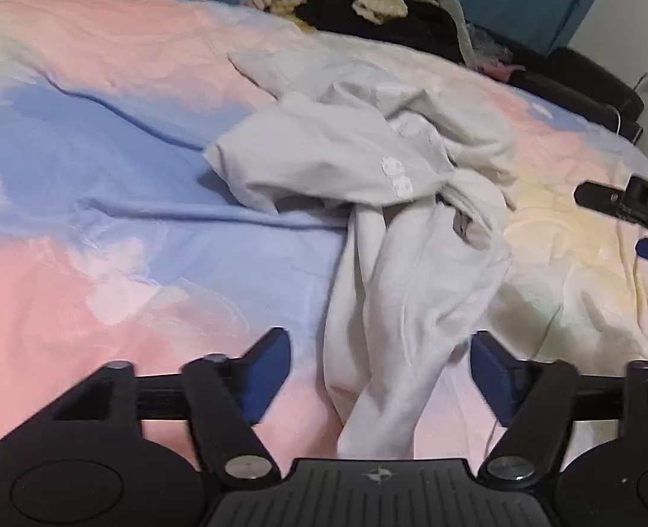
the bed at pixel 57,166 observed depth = 10.6 inches.
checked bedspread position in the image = Not in this picture.
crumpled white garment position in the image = 385,202
